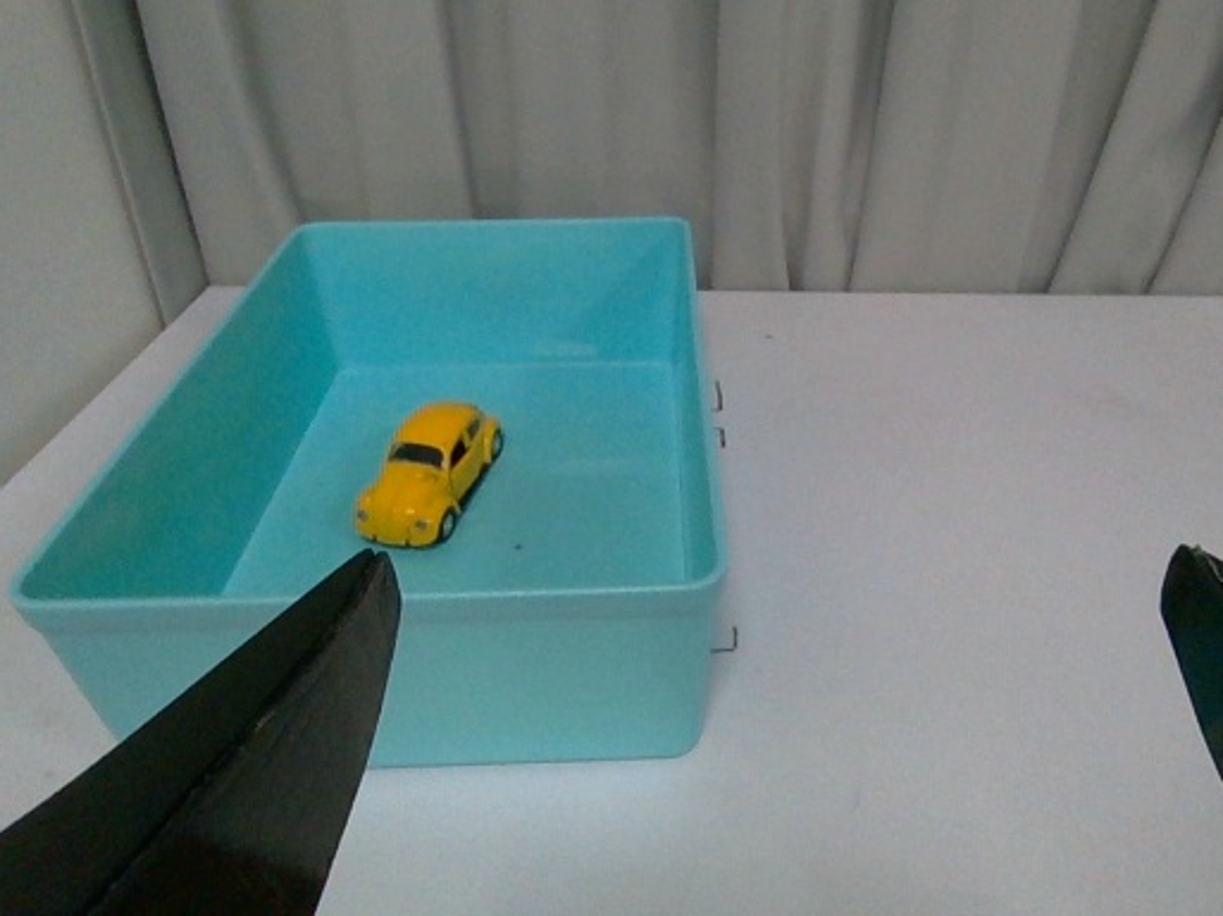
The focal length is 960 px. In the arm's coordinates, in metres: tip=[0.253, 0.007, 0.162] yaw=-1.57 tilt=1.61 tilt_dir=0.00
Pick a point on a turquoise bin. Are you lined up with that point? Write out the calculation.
Turquoise bin: at (637, 666)
Where the gripper would land, going straight down: below the picture
Gap right in the picture ≈ -0.020 m
Gap up in the picture ≈ 0.165 m
Picture right, in the arm's axes = (cos(yaw), sin(yaw)) = (cos(-1.57), sin(-1.57)) = (0.001, -1.000)
Picture up, in the arm's axes = (-sin(yaw), cos(yaw)) = (1.000, 0.001)
Move = gap right × picture right + gap up × picture up = -0.020 × (0.001, -1.000) + 0.165 × (1.000, 0.001) = (0.165, 0.020) m
Target = tip + move = (0.253, 0.007) + (0.165, 0.020) = (0.418, 0.027) m
Length of the move = √(0.165² + 0.020²) = 0.166 m
Lined up (within 0.02 m)? 0.166 ≥ 0.02, so no
